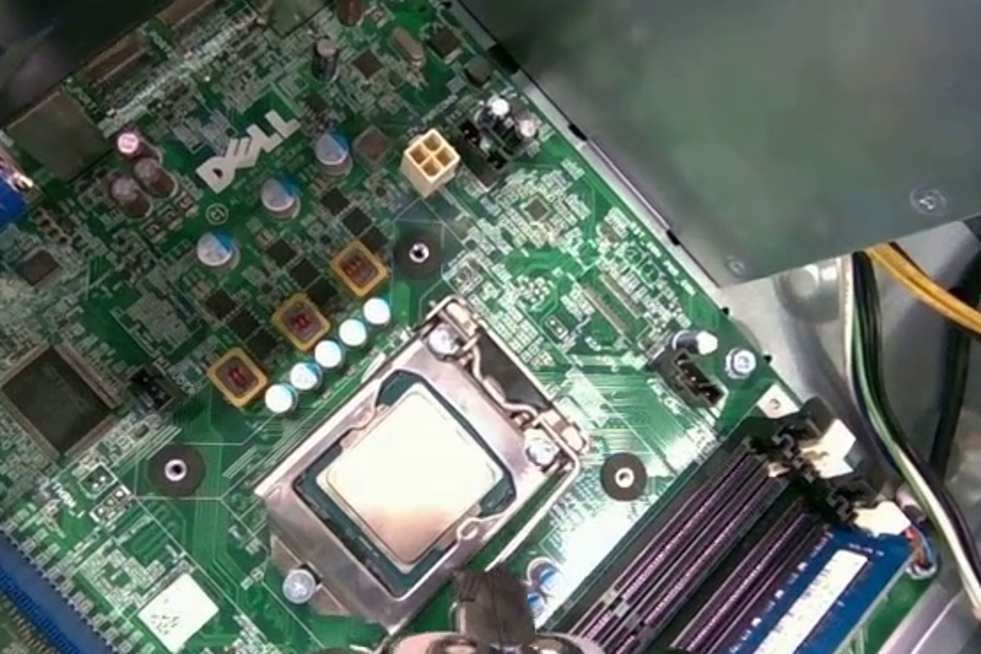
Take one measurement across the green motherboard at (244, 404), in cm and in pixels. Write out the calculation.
Real size ≈ 16.0 cm
Opposite edges: (55, 586), (546, 116)
Apparent size = √((546 − 55)² + (586 − 116)²) = 680 px
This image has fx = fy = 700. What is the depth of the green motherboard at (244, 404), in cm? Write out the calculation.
Distance from the camera = focal length × real size / apparent size = 700 × 16.0 / 680 = 16.5 cm
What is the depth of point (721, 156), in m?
0.16
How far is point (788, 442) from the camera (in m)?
0.17
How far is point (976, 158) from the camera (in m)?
0.11
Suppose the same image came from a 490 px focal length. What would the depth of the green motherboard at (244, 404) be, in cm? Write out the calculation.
Distance from the camera = focal length × real size / apparent size = 490 × 16.0 / 680 = 11.5 cm
